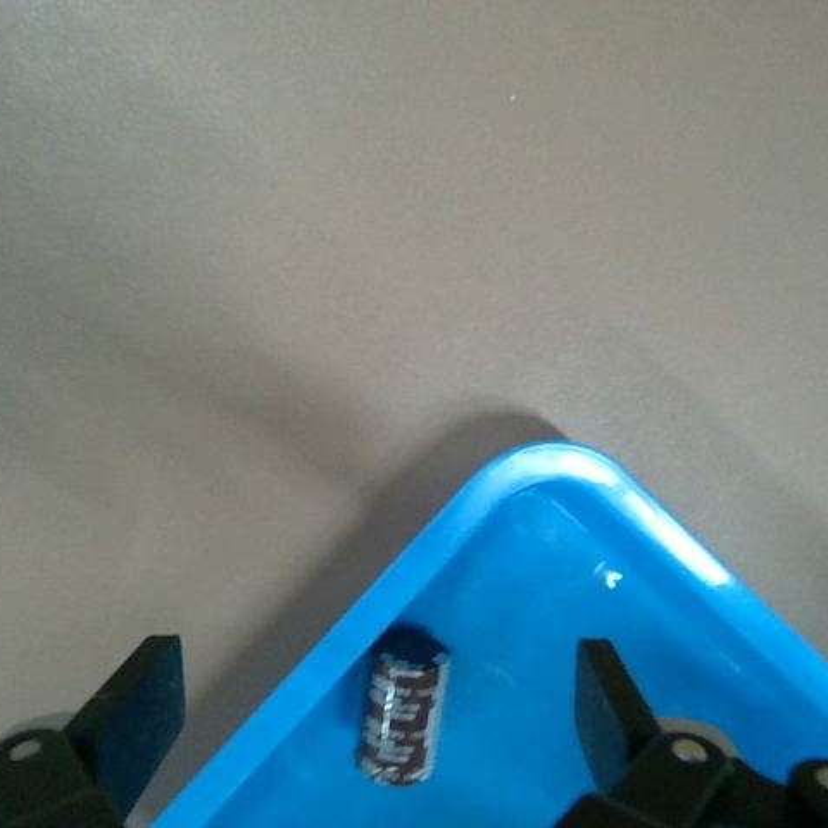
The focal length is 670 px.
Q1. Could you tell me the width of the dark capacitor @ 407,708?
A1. 2.7cm wide.

